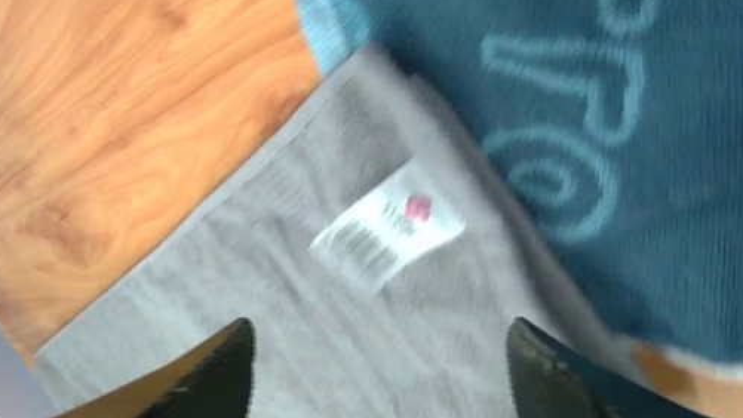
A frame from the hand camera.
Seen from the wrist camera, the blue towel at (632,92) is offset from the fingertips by 6.6 cm right.
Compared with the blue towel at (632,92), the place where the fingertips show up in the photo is lower.
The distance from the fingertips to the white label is 6.2 cm.
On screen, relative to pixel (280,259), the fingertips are lower.
